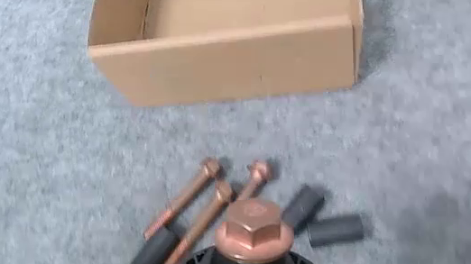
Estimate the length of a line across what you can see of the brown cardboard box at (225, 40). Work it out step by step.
Real span ≈ 19.3 cm
Endpoints: (88, 40), (360, 40)
Span in the image = 360 - 88 = 272 px
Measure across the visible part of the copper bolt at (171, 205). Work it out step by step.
Real span ≈ 7.3 cm
Endpoints: (144, 233), (216, 161)
Span in the image = sqrt((216 - 144)^2 + (233 - 161)^2) = 102 px
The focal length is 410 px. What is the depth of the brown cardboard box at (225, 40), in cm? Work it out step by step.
Distance from the camera = focal length * real span / span in the image = 410 * 19.3 / 272 = 29.1 cm
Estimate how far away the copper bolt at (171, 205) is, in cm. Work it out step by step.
Distance from the camera = focal length * real span / span in the image = 410 * 7.3 / 102 = 29.3 cm
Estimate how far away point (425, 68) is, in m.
0.301
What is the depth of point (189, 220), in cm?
29.5
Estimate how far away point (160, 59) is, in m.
0.282
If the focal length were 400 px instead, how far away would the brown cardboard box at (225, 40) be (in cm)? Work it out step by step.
Distance from the camera = focal length * real span / span in the image = 400 * 19.3 / 272 = 28.4 cm
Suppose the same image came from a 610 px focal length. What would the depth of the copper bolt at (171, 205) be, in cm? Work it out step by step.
Distance from the camera = focal length * real span / span in the image = 610 * 7.3 / 102 = 43.7 cm
